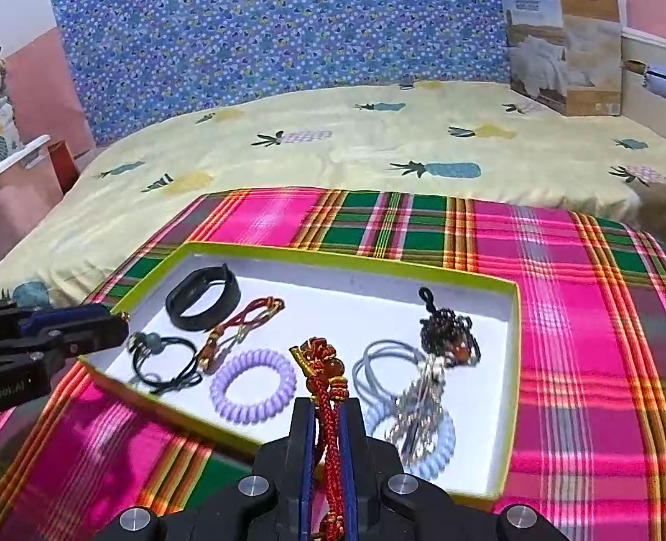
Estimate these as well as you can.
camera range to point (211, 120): 1.208 m.
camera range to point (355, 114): 1.079 m.
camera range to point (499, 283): 0.240 m.
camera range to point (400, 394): 0.211 m.
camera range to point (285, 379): 0.223 m.
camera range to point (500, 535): 0.059 m.
